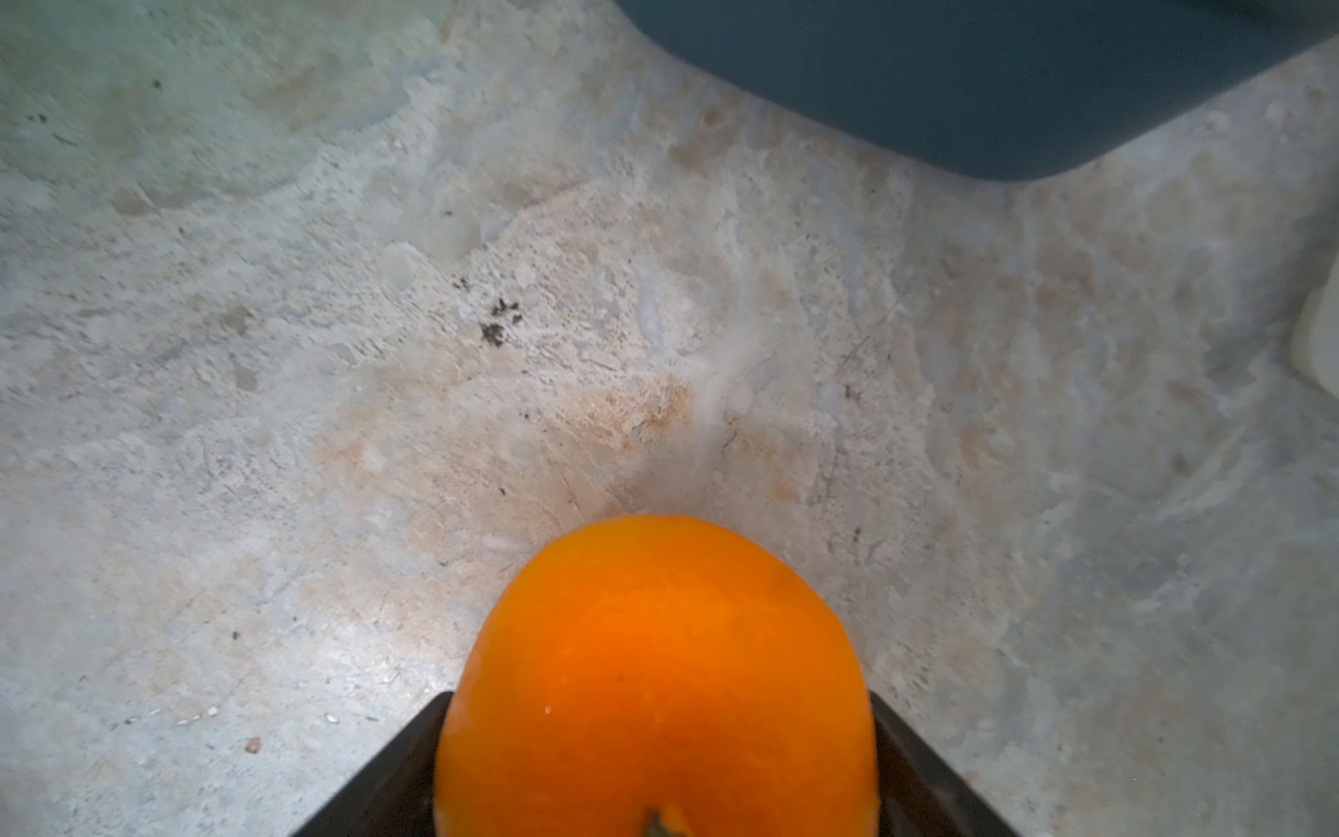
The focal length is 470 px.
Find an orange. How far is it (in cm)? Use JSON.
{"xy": [662, 702], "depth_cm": 6.5}
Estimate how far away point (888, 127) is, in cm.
10.9
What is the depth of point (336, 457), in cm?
11.6
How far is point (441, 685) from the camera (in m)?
0.12
